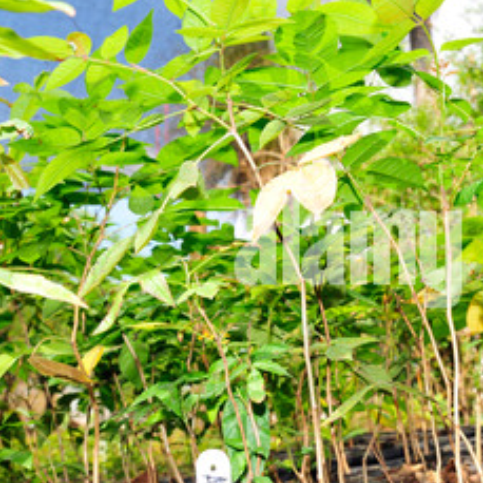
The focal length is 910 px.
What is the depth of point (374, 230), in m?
0.704
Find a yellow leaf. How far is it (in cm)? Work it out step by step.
Position in the image: (298, 186)
Edges: (254, 218), (334, 171)
Size in pixels = √((334 − 254)² + (218 − 171)²) = 93 px
Real size ≈ 5.3 cm
Distance = focal length × real size ÷ size in pixels = 910 × 5.3 ÷ 93 = 51.9 cm
